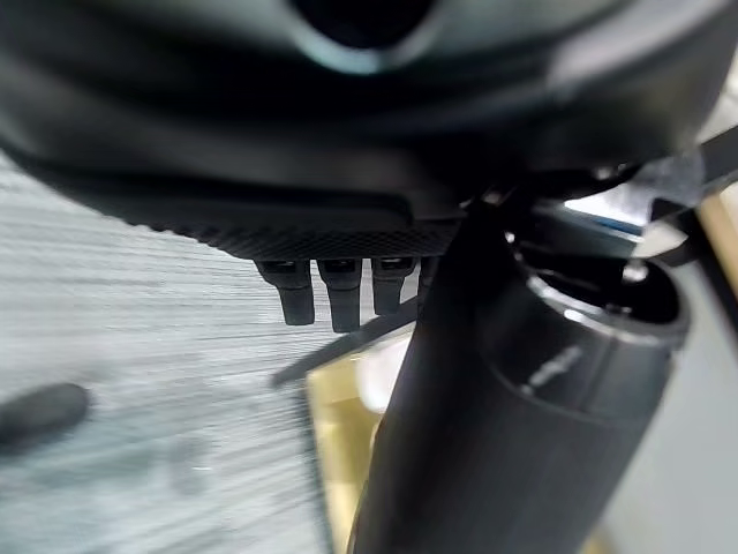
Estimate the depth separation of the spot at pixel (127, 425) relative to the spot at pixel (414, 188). Estimated 0.463 m.
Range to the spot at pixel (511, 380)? About 0.061 m from the camera.
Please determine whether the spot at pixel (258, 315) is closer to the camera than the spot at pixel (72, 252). no
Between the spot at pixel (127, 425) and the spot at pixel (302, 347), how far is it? Roughly 0.298 m.
